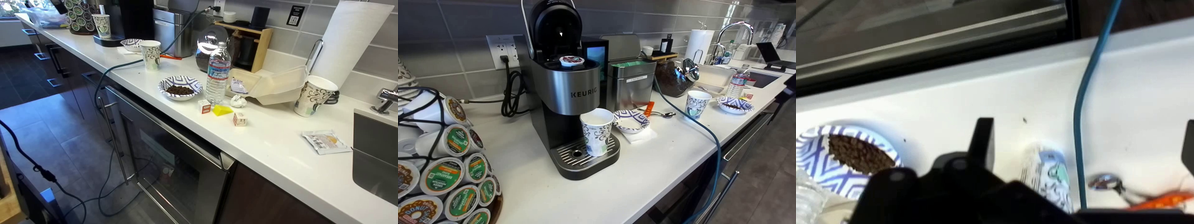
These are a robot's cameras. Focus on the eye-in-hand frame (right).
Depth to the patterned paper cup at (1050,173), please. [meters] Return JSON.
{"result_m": 0.414}
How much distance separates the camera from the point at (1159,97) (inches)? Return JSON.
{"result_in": 15.2}
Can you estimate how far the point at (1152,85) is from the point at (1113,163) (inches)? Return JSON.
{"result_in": 5.3}
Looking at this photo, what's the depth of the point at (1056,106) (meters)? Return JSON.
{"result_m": 0.416}
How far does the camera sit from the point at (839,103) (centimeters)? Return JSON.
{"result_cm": 46.4}
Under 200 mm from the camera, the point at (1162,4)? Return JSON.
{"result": false}
